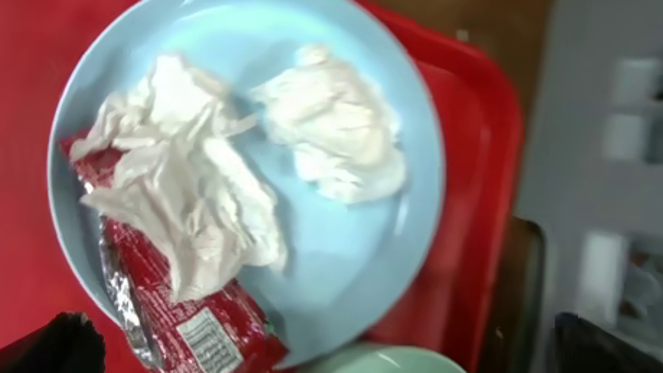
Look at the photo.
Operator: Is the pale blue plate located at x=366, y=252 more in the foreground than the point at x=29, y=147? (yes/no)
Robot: no
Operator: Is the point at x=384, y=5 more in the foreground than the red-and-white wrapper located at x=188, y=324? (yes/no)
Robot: no
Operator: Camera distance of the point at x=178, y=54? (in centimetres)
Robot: 21.5
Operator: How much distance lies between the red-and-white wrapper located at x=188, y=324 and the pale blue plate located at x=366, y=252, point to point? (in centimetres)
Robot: 10.1
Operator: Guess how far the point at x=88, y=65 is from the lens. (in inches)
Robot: 7.5
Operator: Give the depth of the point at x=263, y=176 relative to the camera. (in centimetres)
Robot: 23.6
